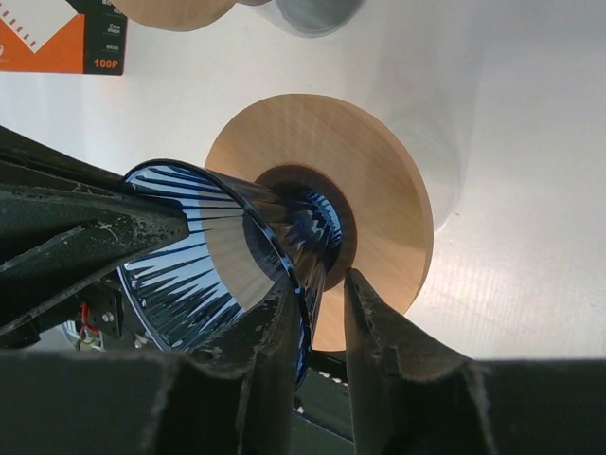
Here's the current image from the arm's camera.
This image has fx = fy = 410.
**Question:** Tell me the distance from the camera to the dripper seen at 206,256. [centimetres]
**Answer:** approx. 18.2 cm

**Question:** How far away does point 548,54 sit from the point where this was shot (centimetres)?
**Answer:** approx. 23.5 cm

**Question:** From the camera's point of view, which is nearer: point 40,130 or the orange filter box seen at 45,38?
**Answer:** the orange filter box seen at 45,38

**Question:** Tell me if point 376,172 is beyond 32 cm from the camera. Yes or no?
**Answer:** no

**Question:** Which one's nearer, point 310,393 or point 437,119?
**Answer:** point 437,119

